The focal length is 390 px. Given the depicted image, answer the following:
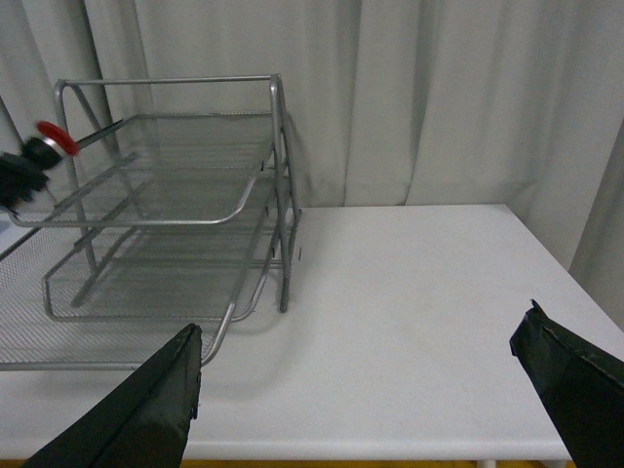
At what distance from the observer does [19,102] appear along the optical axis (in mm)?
650

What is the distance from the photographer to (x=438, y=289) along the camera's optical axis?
0.529 metres

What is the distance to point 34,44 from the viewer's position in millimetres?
600

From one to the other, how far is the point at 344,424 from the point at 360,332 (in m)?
0.121

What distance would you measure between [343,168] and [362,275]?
23.0cm

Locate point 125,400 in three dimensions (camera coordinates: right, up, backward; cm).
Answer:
(-3.5, -3.0, -7.2)

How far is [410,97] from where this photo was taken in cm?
62.7

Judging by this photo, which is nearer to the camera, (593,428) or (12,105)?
(593,428)

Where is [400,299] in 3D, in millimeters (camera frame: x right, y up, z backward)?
(115, -80, -510)

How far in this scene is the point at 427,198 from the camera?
72.1 centimetres

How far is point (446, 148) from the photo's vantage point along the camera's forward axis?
67.2 cm

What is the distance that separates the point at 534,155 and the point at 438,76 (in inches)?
9.06

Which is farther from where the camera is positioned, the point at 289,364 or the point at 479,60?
the point at 479,60

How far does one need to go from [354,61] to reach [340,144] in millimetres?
135

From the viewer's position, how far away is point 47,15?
574 millimetres

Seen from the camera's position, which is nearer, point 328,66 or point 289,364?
point 289,364

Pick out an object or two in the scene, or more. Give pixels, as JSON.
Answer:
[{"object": "red cap", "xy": [55, 136]}, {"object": "rack", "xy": [176, 219]}]

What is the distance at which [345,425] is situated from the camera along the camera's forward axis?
0.362 m
